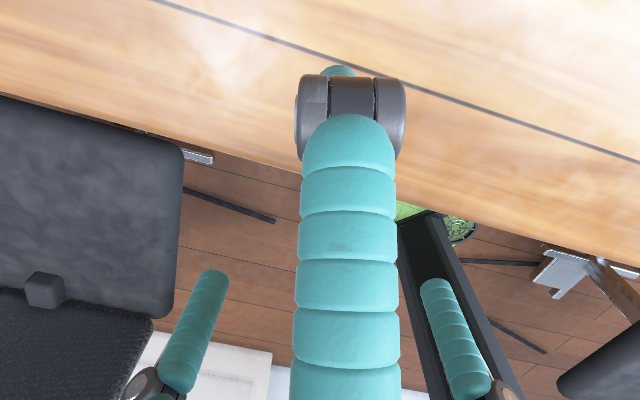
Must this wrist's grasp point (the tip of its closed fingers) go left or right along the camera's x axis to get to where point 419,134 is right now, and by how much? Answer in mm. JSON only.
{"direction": "right", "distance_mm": 84}

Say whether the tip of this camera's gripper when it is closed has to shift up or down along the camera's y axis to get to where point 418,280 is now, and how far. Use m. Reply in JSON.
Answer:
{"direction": "down", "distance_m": 0.181}

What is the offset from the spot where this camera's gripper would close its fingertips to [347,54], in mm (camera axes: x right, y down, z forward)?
(18, -125, 113)

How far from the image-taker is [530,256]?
1344mm

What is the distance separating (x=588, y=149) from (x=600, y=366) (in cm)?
98.0

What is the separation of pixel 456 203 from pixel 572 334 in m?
1.888

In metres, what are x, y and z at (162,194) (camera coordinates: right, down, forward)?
(-0.290, -0.010, 0.586)

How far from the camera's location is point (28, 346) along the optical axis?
643 millimetres

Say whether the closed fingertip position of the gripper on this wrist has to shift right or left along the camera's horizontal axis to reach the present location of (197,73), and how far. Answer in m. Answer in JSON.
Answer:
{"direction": "left", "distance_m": 0.101}

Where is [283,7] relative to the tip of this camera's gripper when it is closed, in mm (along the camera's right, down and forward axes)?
(-29, -151, 97)

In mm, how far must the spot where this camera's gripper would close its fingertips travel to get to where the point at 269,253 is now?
1273

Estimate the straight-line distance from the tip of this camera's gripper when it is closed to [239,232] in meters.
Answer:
1.226

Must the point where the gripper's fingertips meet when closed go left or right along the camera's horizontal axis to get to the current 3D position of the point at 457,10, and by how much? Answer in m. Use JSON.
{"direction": "right", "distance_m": 0.094}

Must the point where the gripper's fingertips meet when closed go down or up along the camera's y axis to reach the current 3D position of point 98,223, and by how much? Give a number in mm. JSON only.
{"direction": "down", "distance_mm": 33}

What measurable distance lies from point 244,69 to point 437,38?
14.8 centimetres

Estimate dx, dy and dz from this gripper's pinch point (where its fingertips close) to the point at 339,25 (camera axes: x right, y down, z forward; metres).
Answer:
(0.011, -0.141, 0.102)

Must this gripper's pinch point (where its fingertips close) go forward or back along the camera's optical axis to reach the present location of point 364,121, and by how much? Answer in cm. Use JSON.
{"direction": "back", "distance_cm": 8.7}

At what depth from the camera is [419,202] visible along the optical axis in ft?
1.042

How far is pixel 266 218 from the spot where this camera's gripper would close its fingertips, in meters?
1.132

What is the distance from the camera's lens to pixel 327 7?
0.226 meters
